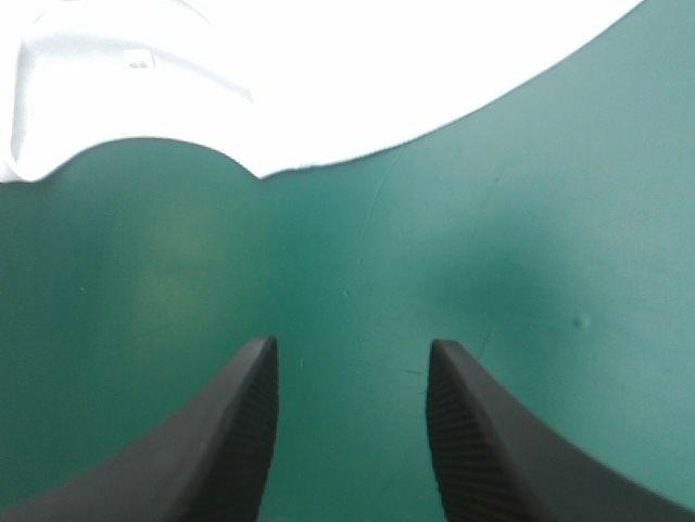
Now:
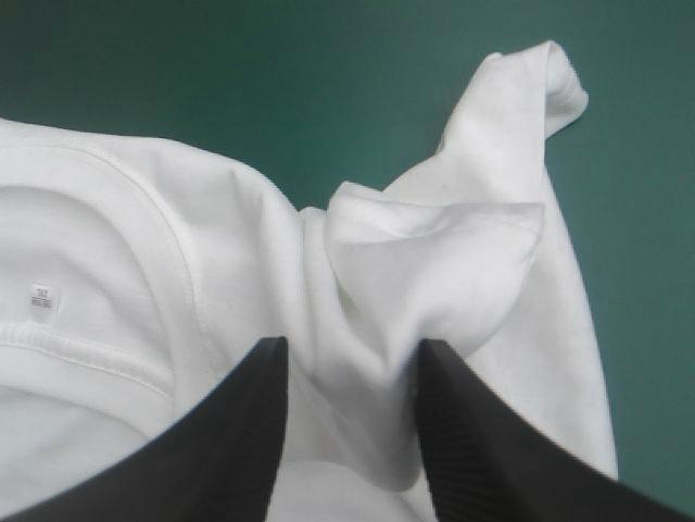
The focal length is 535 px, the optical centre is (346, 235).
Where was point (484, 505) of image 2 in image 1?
on the gripper
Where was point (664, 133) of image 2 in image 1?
out of view
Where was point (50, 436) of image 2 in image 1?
out of view
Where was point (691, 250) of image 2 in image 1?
out of view
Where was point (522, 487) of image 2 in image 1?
on the gripper
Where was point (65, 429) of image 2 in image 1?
out of view
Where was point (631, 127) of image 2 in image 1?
out of view
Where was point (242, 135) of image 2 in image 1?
out of view
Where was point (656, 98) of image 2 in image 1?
out of view
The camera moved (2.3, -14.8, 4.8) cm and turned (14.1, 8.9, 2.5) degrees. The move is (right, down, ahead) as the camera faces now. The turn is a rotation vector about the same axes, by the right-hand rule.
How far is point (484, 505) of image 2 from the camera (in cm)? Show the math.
Match in image 1: it moves with the camera, so can't triangulate
Estimated depth ≈ 7.0 cm
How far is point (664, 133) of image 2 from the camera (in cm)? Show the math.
Match in image 1: out of view, so can't triangulate
Estimated depth ≈ 21.9 cm
